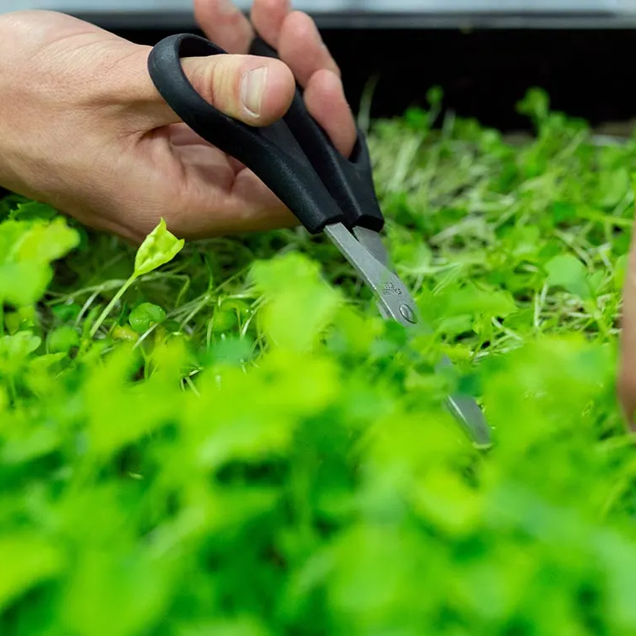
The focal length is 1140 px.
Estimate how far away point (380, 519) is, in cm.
20.1
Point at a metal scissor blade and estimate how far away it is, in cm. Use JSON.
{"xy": [402, 312], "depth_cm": 31.3}
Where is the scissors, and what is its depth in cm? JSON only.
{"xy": [306, 185], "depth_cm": 31.8}
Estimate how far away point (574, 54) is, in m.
0.434
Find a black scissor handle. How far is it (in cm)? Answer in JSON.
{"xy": [245, 137], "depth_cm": 31.2}
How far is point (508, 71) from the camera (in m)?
0.443
